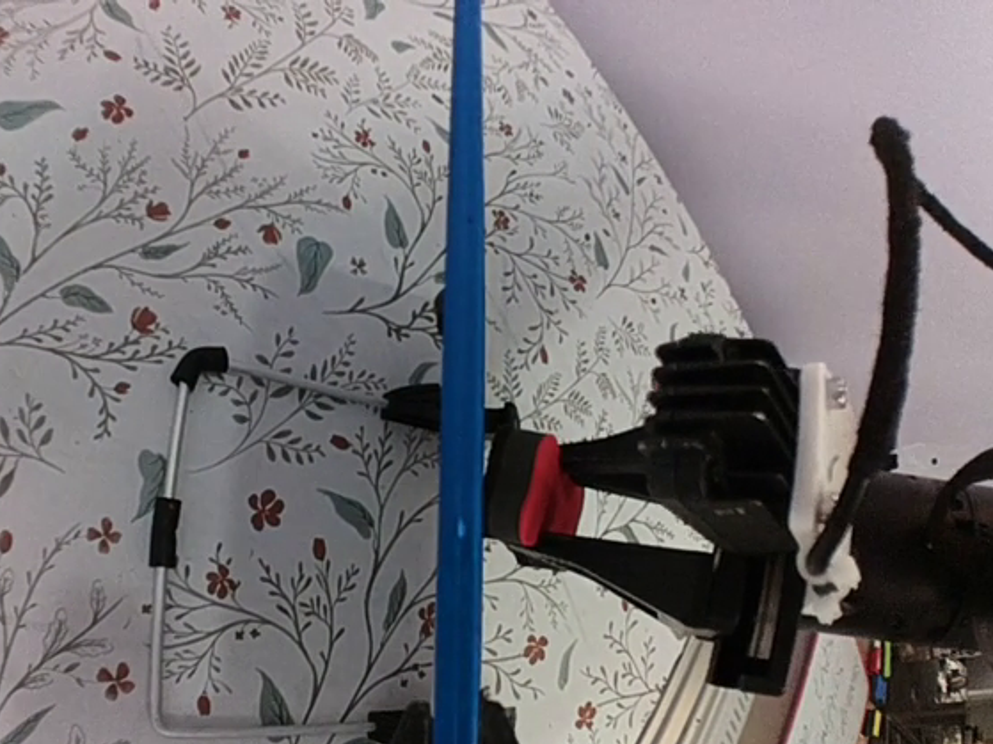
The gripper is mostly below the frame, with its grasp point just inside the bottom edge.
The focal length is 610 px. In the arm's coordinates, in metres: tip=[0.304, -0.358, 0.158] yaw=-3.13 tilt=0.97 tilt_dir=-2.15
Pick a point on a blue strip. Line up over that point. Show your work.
Blue strip: pixel (462, 359)
Going straight down, the gripper lands at: (199, 646)
Offset right in the image ~ -0.016 m, after correcting for the viewing angle (in raw pixels, the point is right of the landing spot)
Offset up in the image ~ 0.054 m
Image right, in the arm's axes = (cos(yaw), sin(yaw)) = (cos(-3.13), sin(-3.13)) = (-1.000, -0.012)
Image up, in the arm's axes = (-sin(yaw), cos(yaw)) = (0.012, -1.000)
Move = offset right * image right + offset up * image up = -0.016 * (-1.000, -0.012) + 0.054 * (0.012, -1.000) = (0.017, -0.054) m
Goal = tip + move = (0.304, -0.358) + (0.017, -0.054) = (0.321, -0.412) m
Distance to move = sqrt(0.017**2 + (-0.054)**2) = 0.057 m
Lined up already (within 0.02 m)? 0.057 >= 0.02, so no
